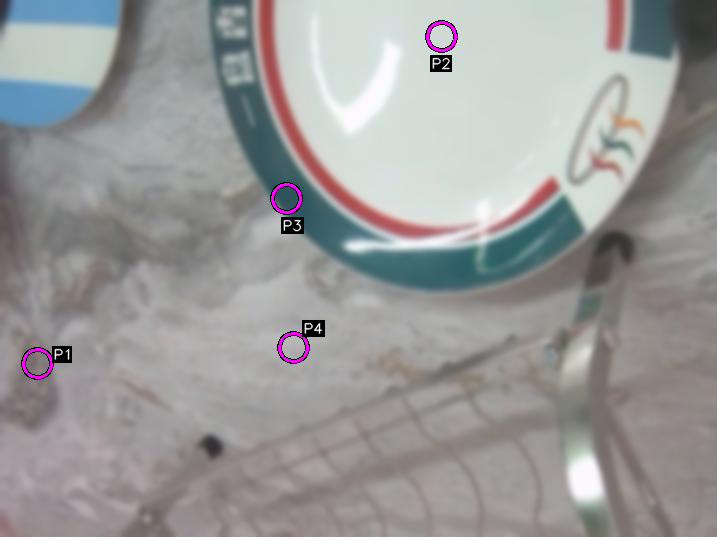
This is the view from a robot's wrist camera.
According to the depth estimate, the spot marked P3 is 36.3 cm from the camera.
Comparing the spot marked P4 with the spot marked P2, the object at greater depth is the spot marked P4.
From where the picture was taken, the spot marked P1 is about 55.1 cm away.
